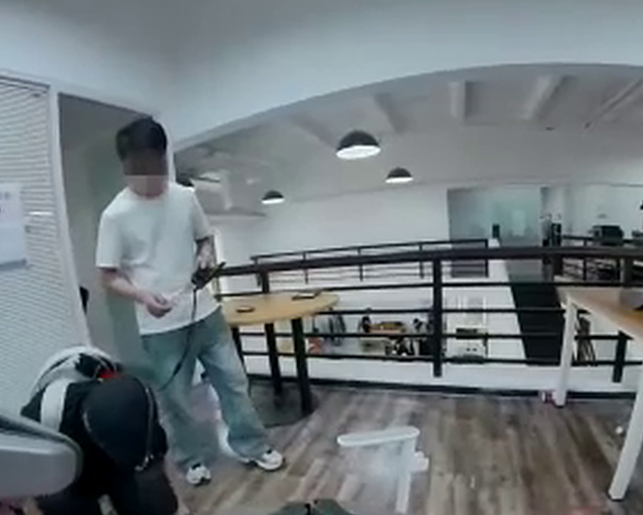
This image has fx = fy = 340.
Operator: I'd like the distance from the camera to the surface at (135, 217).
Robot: It's about 145.9 centimeters away.
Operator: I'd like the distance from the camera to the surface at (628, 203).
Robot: It's about 661.9 centimeters away.
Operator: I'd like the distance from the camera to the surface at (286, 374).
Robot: It's about 273.7 centimeters away.
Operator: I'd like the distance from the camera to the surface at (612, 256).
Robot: It's about 192.9 centimeters away.
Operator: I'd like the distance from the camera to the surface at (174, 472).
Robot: It's about 153.1 centimeters away.
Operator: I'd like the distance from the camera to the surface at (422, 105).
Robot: It's about 625.3 centimeters away.
